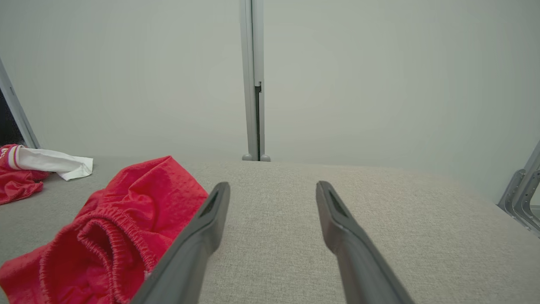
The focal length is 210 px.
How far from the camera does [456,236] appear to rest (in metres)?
0.27

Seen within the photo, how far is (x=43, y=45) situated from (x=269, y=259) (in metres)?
1.12

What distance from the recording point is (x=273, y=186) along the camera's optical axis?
0.37 m

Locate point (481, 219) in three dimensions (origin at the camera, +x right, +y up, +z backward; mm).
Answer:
(321, -102, -308)

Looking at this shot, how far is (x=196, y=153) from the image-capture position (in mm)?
876

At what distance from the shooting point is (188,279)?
0.194 ft

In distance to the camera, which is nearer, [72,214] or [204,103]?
[72,214]

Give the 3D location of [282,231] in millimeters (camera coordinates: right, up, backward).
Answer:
(15, -102, -270)

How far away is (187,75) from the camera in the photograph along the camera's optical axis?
0.77m

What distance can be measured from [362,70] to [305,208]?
1.872ft

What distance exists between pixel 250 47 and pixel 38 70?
2.780ft

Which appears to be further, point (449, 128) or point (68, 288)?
point (449, 128)

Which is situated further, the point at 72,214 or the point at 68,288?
the point at 72,214

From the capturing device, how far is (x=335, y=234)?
7.8 cm

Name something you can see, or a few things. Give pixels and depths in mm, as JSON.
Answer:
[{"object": "garment", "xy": [121, 221], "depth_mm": 172}]

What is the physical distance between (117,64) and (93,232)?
2.699 feet

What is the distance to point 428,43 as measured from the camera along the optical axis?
0.66 meters

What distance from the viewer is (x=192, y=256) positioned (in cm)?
6.5
